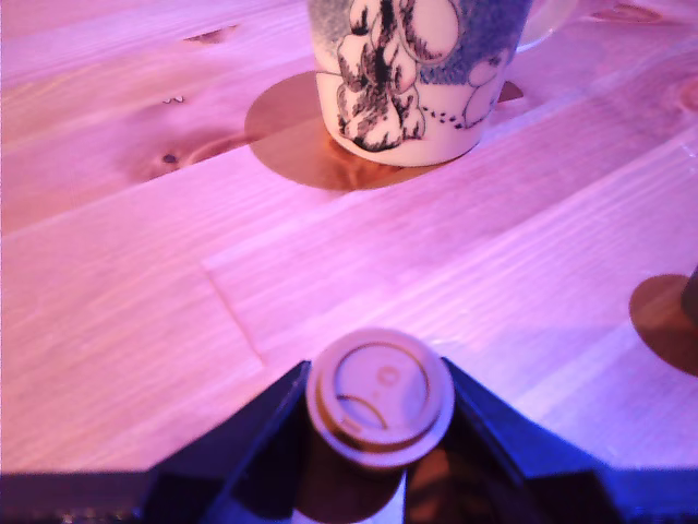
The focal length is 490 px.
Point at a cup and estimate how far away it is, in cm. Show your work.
Location: (378, 390)
Endpoints: (329, 347), (431, 448)
Apparent span = √((431 - 329)² + (448 - 347)²) = 144 px
Physical span ≈ 3.0 cm
Depth = focal length · physical span / apparent span = 490 · 3.0 / 144 = 10.2 cm
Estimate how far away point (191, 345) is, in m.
0.144
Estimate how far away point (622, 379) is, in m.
0.140
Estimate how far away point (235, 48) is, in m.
0.248
